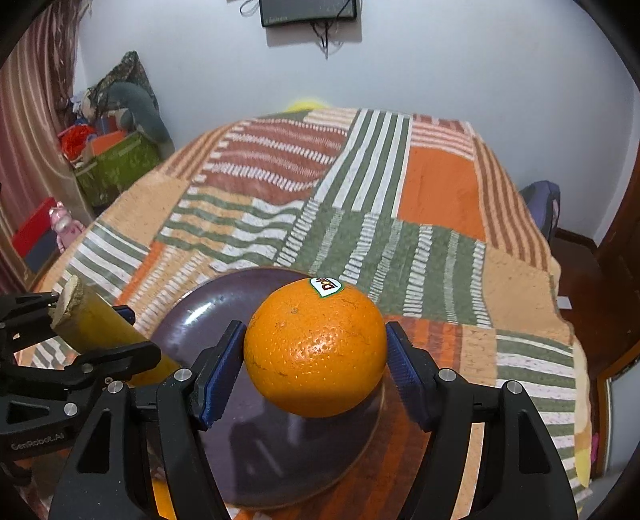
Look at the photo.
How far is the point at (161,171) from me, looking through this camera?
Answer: The depth is 33.2 cm.
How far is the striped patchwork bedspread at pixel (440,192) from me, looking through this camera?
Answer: The depth is 28.2 cm.
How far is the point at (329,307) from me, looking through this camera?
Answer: The depth is 9.5 cm.
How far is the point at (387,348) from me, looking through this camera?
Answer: The depth is 9.9 cm.
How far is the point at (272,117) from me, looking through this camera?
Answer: The depth is 39.7 cm.
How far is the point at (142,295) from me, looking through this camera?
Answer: The depth is 23.7 cm.
